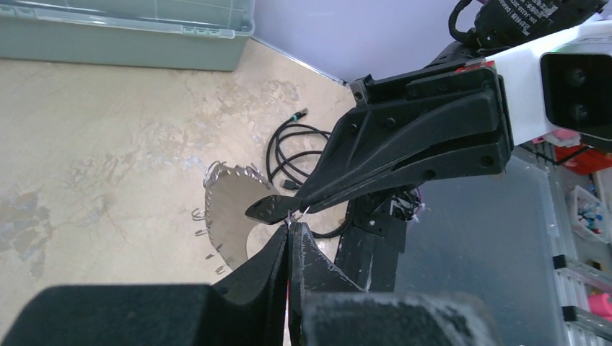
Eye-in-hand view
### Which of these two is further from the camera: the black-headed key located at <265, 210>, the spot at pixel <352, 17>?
Between the black-headed key located at <265, 210> and the spot at pixel <352, 17>, the one lying at greater depth is the spot at pixel <352, 17>.

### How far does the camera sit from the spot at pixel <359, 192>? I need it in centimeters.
From where the picture was taken, the spot at pixel <359, 192> is about 19.0 centimeters away.

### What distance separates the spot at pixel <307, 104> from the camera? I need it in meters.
Relative to the camera, the spot at pixel <307, 104> sits at a depth of 0.664 meters.

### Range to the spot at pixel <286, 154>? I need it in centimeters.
Looking through the camera, the spot at pixel <286, 154> is about 58.3 centimeters away.

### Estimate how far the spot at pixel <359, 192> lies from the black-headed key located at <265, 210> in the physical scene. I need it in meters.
The distance separating the black-headed key located at <265, 210> and the spot at pixel <359, 192> is roughly 0.058 meters.

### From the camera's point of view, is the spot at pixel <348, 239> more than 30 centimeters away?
yes

